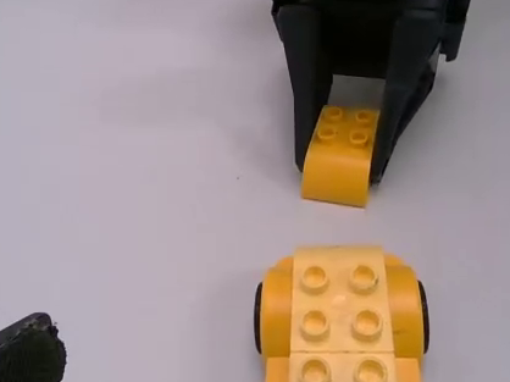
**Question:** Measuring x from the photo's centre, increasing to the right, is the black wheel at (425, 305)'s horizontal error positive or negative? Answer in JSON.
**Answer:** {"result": "positive"}

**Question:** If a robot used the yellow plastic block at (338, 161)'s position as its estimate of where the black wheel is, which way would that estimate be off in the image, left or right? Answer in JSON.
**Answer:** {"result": "left"}

